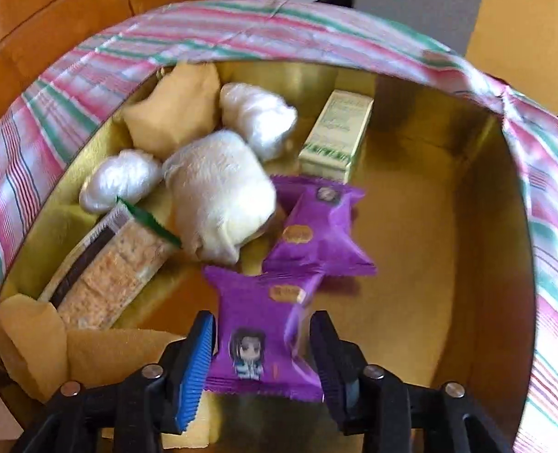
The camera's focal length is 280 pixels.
If you measured from the camera, would the small box at pixel <336, 137> or the spot at <301, 388> be closer? Reply in plain English.
Looking at the small box at pixel <336, 137> and the spot at <301, 388>, what sits nearer the lens is the spot at <301, 388>.
please estimate depth for the soft cream roll at pixel <218, 197>
No need to be exact. Reply in plain English.
The z-distance from the camera to the soft cream roll at pixel <218, 197> is 14 cm.
Give me the depth of the glossy purple snack packet at pixel <262, 333>. No need to be exact. Reply in plain English.
The distance between the lens and the glossy purple snack packet at pixel <262, 333> is 11 cm.
what is distance of the spot at <282, 289> to the camera
No need to be exact. Reply in plain English.
The spot at <282, 289> has a depth from the camera of 12 cm.
Roughly how far is the soft cream roll at pixel <218, 197> from the small box at pixel <336, 137> in the actual scene? No need to be exact. Reply in plain English.
Taking depth into account, the soft cream roll at pixel <218, 197> and the small box at pixel <336, 137> are 8 cm apart.
So which is further, the spot at <36, 314> or the spot at <334, 129>? Reply in plain English.
For the spot at <36, 314> versus the spot at <334, 129>, the deeper object is the spot at <334, 129>.
How much is the distance from the glossy purple snack packet at pixel <262, 333> to the gold tin at pixel <475, 243>? No need to be exact. Reply in plain English.
The glossy purple snack packet at pixel <262, 333> and the gold tin at pixel <475, 243> are 15 cm apart.
How far away does the gold tin at pixel <475, 243> sit from the point where this was shot? No need to be exact. Reply in plain English.
The photo places the gold tin at pixel <475, 243> at a depth of 15 cm.
